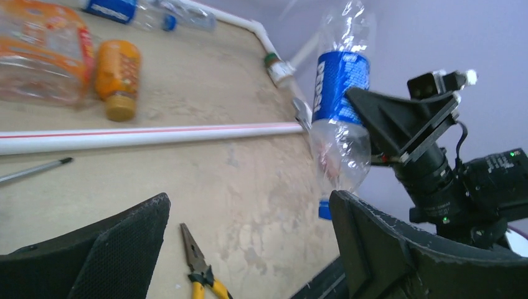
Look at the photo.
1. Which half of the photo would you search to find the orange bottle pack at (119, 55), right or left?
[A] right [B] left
B
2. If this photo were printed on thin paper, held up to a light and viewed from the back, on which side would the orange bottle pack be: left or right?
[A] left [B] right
B
